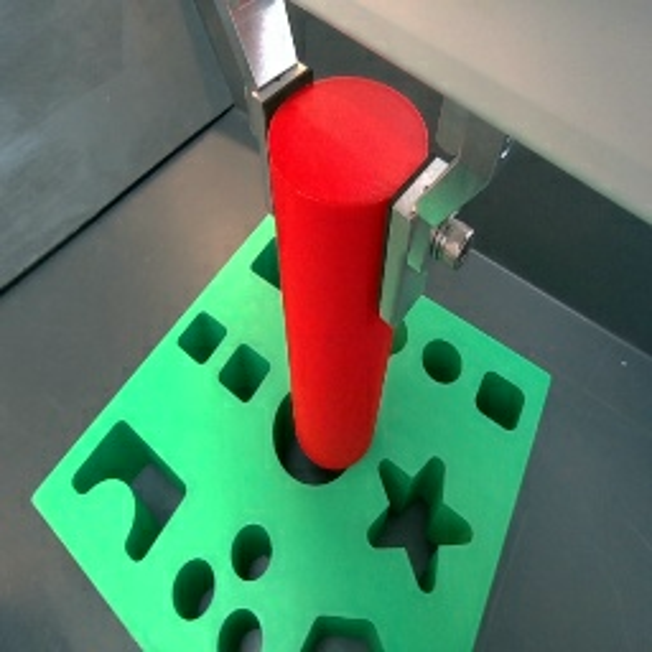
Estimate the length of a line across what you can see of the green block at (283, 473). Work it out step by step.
Real size ≈ 23.2 cm
Edge pixels: (121, 389), (490, 580)
Apparent size = √((490 - 121)² + (580 - 389)²) = 416 px
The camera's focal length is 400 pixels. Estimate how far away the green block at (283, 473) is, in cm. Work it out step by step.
Depth = focal length × real size / apparent size = 400 × 23.2 / 416 = 22.3 cm
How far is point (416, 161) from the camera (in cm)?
11.7
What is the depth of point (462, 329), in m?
0.274
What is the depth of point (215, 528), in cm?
21.5
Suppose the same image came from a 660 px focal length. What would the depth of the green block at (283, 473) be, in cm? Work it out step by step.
Depth = focal length × real size / apparent size = 660 × 23.2 / 416 = 36.8 cm
